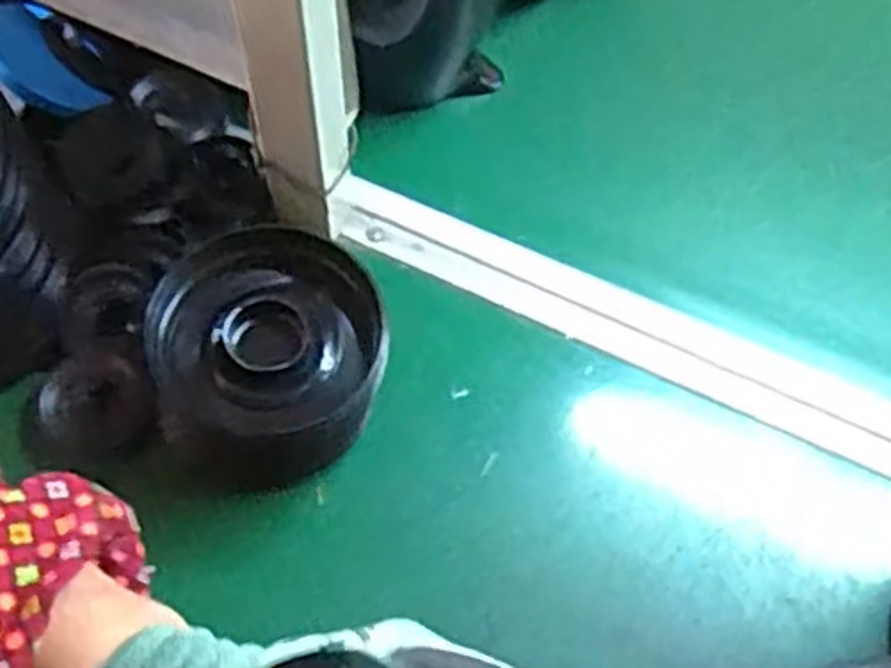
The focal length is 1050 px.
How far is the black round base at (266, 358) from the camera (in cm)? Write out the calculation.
Edge pixels: (266, 223), (266, 491)
Actual span ≈ 14.6 cm
Apparent span = 491 - 223 = 268 px
Distance from the camera = focal length × actual span / apparent span = 1050 × 14.6 / 268 = 57.2 cm
